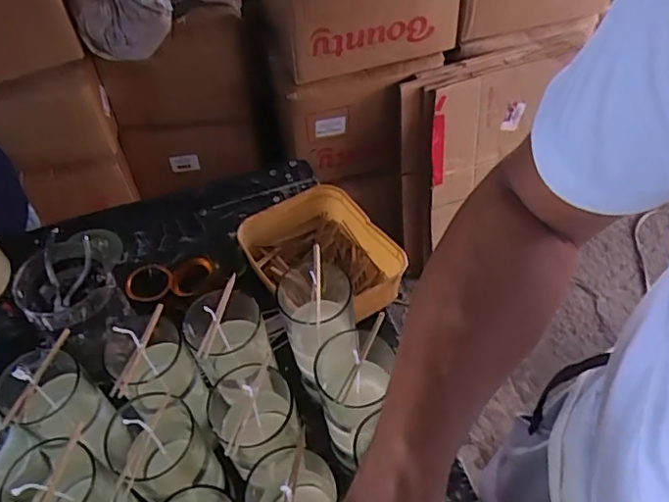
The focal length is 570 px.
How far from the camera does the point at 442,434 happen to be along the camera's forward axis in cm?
32.3

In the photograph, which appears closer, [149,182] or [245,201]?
[245,201]

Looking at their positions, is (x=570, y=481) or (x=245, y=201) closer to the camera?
(x=570, y=481)

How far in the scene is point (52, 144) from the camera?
1436 millimetres

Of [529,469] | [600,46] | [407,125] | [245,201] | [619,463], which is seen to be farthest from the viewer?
[407,125]

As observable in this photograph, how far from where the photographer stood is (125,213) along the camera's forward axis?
2.918 ft

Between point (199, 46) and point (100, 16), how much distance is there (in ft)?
0.93

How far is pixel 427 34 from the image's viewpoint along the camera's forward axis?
1.31 meters

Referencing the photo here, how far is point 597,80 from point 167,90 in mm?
1380

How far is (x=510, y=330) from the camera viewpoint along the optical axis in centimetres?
36.0

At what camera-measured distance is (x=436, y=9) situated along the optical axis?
1266mm

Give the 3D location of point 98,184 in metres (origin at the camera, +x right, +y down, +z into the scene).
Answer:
(-0.662, -0.185, 1.581)

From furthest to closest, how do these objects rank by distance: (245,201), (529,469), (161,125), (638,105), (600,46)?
(161,125)
(245,201)
(529,469)
(600,46)
(638,105)

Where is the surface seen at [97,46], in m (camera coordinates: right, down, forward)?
(-0.626, -0.539, 1.488)

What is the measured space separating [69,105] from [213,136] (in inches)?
16.04

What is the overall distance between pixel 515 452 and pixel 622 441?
0.27 meters

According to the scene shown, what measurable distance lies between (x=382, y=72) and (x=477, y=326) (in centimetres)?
110.2

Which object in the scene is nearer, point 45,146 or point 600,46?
point 600,46

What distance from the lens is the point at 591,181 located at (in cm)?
30.7

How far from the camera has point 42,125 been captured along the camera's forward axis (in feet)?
4.53

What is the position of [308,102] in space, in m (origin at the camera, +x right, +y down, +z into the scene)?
(-0.064, -0.359, 1.375)

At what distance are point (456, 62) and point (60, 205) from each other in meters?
1.13

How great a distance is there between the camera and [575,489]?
18.13 inches
